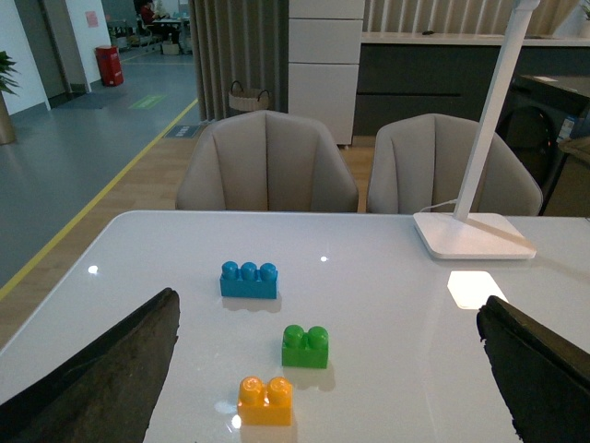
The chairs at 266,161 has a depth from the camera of 99.3 centimeters.
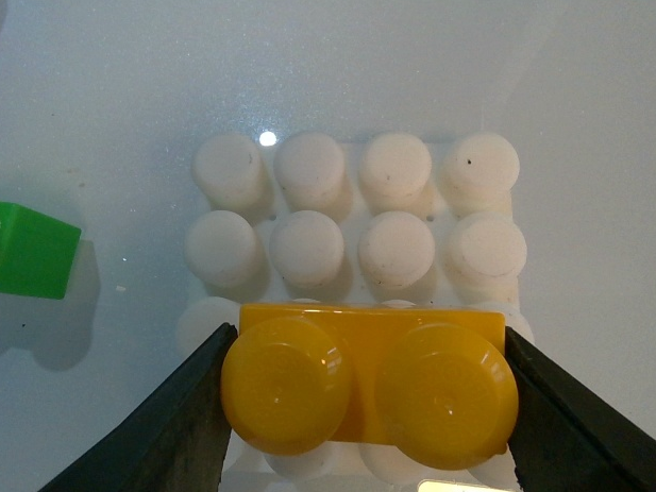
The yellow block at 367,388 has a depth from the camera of 8.8 centimeters.
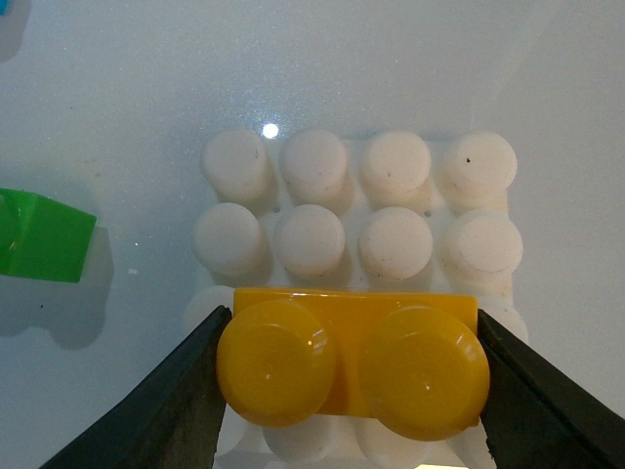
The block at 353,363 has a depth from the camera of 8.8 centimeters.
